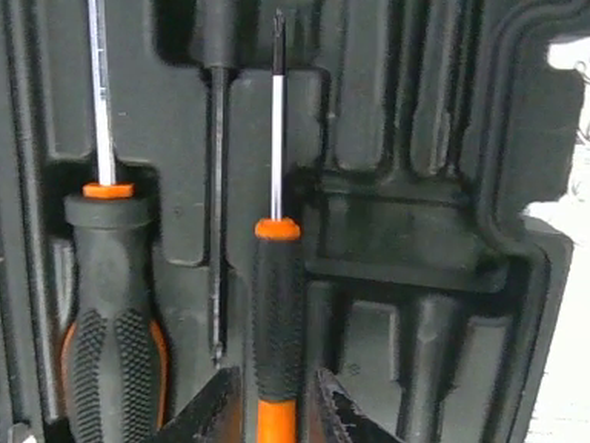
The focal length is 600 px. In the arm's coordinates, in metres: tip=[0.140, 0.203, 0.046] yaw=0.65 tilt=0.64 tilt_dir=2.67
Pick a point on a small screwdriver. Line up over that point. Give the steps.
Small screwdriver: pixel (275, 294)
Spot straight below the gripper: (274, 381)
Gap right in the picture ≈ 0.001 m
Gap up in the picture ≈ 0.022 m
Picture right, in the arm's axes = (cos(yaw), sin(yaw)) = (cos(0.65), sin(0.65)) = (0.796, 0.605)
Picture up, in the arm's axes = (-sin(yaw), cos(yaw)) = (-0.605, 0.796)
Move = gap right × picture right + gap up × picture up = 0.001 × (0.796, 0.605) + 0.022 × (-0.605, 0.796) = (-0.013, 0.018) m
New position = tip + move = (0.140, 0.203) + (-0.013, 0.018) = (0.127, 0.221) m
Distance to move = √((-0.013)² + 0.018²) = 0.022 m
Lined up to begin with (within 0.02 m)? 0.022 ≥ 0.02, so no
